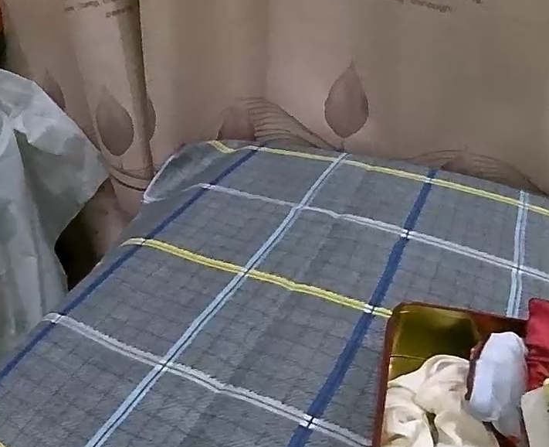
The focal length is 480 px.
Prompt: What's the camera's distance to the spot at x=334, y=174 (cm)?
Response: 50.9

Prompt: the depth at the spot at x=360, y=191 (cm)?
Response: 47.7

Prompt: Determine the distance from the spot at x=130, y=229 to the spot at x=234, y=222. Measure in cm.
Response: 10.5

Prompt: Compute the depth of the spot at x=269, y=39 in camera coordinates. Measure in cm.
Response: 53.6

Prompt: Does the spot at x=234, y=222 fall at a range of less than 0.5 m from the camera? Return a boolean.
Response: True

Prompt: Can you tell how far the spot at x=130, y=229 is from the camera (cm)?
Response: 45.0

